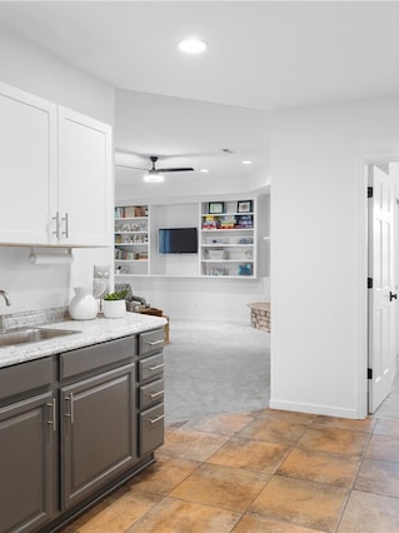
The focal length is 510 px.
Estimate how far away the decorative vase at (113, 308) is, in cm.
317.6
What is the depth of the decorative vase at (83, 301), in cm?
306.6
